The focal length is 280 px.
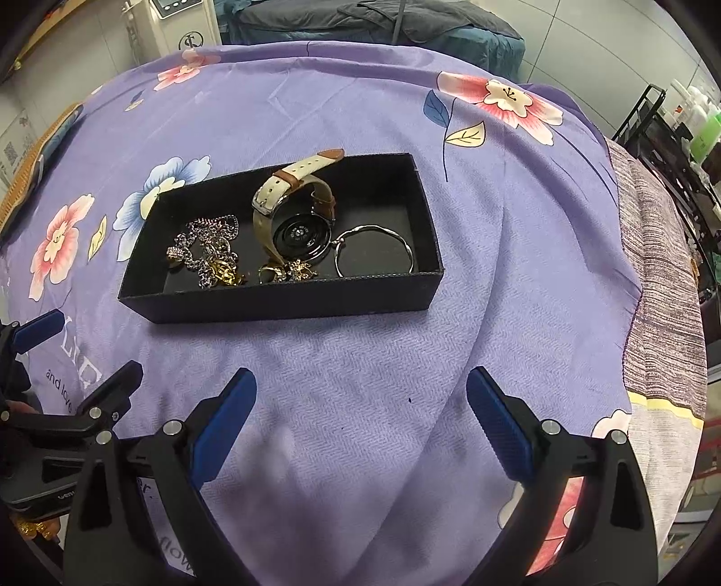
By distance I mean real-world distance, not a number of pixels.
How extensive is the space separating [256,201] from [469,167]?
17.3 cm

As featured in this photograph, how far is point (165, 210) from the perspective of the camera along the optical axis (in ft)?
0.571

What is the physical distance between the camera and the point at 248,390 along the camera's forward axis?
0.107 m

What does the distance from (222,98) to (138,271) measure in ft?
1.000

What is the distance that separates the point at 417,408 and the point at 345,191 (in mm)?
149

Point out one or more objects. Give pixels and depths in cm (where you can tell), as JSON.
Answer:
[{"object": "thin silver bangle", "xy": [374, 250]}, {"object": "watch", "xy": [299, 235], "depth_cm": 17.9}, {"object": "purple floral bedspread", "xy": [517, 270], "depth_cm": 15.7}]

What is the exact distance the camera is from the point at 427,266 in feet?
0.491

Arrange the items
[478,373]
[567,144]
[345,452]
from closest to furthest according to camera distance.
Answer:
[478,373]
[345,452]
[567,144]

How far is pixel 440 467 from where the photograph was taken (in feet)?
0.385

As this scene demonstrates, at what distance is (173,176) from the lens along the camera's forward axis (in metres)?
0.230

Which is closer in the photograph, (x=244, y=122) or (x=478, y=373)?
(x=478, y=373)

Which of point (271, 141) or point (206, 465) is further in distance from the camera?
point (271, 141)

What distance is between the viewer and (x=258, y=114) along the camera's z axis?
0.264m

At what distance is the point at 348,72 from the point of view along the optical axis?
0.291 metres

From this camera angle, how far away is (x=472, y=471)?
0.373 ft

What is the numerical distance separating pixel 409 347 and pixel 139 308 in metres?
0.171

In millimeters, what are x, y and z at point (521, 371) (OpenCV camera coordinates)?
(93, 46, 134)

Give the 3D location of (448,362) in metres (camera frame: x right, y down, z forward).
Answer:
(0.049, 0.039, 0.143)
